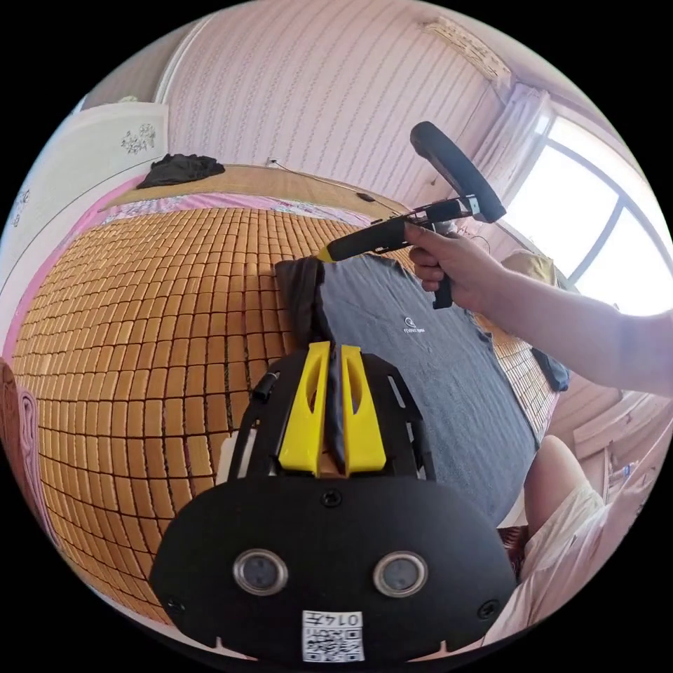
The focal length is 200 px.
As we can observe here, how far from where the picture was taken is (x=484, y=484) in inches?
10.87

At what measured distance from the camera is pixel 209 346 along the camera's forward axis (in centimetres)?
28.4

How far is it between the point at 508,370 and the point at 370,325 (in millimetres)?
605

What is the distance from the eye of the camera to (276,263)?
1.437 feet

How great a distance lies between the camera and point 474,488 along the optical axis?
267mm

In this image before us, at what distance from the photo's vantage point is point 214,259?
404mm

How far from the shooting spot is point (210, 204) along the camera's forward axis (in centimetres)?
60.3

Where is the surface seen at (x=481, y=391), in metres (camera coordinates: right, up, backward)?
(0.383, -0.132, -0.442)

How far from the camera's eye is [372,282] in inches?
22.27

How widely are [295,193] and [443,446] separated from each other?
1.381 metres

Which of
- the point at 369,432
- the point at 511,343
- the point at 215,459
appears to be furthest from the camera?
the point at 511,343

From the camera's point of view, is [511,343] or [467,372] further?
[511,343]

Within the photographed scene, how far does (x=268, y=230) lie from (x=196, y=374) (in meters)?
0.530

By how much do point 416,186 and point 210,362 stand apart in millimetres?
3044

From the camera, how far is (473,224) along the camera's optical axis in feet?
6.831

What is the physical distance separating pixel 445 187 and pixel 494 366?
2961 mm

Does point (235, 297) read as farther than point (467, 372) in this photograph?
No

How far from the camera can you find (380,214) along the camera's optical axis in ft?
4.000

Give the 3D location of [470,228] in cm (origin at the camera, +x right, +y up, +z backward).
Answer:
(181.9, 158.6, -211.4)

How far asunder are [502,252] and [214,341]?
3026mm

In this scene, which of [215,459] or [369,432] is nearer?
[369,432]

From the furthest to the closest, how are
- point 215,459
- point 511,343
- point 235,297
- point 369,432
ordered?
1. point 511,343
2. point 235,297
3. point 215,459
4. point 369,432

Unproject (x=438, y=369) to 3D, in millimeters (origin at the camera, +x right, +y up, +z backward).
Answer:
(235, -64, -431)
